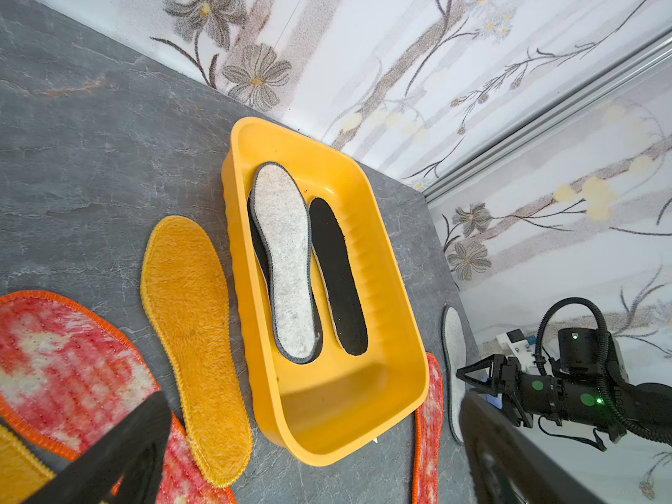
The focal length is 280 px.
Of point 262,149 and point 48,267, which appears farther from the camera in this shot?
point 262,149

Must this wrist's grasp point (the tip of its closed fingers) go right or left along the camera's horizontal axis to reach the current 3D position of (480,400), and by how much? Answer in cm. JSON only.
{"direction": "right", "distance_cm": 5.2}

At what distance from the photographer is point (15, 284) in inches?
7.40

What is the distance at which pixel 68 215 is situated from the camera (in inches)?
8.82

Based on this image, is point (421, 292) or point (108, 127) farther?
point (421, 292)

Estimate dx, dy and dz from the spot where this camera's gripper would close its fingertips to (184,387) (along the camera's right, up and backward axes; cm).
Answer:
(-12.1, -5.8, -13.4)

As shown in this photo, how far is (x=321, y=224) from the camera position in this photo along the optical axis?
43.2 centimetres

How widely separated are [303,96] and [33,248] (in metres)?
0.426

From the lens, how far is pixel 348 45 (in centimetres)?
44.1

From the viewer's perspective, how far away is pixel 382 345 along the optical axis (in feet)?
1.383

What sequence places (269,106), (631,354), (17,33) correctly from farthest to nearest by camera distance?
(631,354) > (269,106) > (17,33)

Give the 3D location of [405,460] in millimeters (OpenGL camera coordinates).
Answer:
(94, -267, -397)

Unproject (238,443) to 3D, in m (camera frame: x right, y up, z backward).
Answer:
(-0.088, -0.160, -0.248)

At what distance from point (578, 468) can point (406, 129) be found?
2.447 ft

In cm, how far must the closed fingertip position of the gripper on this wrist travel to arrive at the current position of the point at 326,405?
26.3

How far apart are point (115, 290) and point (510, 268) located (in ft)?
2.620

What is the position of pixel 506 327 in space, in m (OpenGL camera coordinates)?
(0.418, -0.175, -0.728)

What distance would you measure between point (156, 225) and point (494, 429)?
30.5 centimetres

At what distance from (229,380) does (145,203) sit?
0.185 meters

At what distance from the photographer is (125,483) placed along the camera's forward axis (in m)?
0.073

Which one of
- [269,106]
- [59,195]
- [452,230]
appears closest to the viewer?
[59,195]

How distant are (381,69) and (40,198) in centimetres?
49.6

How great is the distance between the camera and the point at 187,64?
0.390 m

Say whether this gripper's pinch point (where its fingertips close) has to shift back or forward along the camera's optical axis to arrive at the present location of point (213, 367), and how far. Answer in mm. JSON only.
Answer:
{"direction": "forward", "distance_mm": 160}

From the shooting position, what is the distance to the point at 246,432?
25.7cm

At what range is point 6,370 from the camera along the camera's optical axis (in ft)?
0.550

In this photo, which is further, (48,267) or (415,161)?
(415,161)
